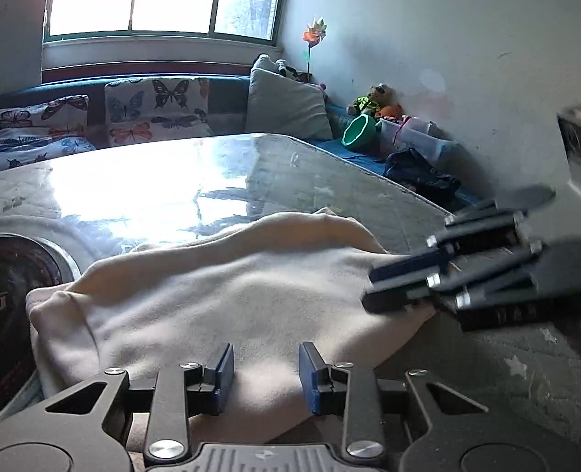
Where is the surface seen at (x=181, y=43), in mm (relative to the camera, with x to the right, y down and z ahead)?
(-835, -1571, 2319)

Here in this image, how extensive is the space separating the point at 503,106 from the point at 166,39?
239.9 centimetres

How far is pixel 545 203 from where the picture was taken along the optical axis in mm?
170

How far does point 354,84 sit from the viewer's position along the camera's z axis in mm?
2395

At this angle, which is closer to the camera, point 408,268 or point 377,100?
point 408,268

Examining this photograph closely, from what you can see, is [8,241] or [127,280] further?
[8,241]

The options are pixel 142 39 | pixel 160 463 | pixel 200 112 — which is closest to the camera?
pixel 160 463

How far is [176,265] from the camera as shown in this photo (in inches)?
8.10

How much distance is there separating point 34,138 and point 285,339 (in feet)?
5.53

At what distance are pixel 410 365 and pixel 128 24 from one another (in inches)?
114.13

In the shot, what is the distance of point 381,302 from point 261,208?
0.690 feet

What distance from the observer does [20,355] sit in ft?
0.49

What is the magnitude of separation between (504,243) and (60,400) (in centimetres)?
23.8

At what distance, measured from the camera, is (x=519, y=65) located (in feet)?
4.71

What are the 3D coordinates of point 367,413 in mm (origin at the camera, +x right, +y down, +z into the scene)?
(19, 42, 72)

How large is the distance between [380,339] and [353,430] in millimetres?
121

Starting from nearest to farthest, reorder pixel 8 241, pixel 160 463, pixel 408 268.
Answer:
pixel 160 463 → pixel 408 268 → pixel 8 241

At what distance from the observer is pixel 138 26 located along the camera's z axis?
2135 mm

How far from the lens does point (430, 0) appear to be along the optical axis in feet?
5.64

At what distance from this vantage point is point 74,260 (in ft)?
0.78

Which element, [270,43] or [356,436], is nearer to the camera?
[356,436]

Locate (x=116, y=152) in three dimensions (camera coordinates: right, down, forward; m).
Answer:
(-0.278, -0.142, 0.490)

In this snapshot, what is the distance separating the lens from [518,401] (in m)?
0.18
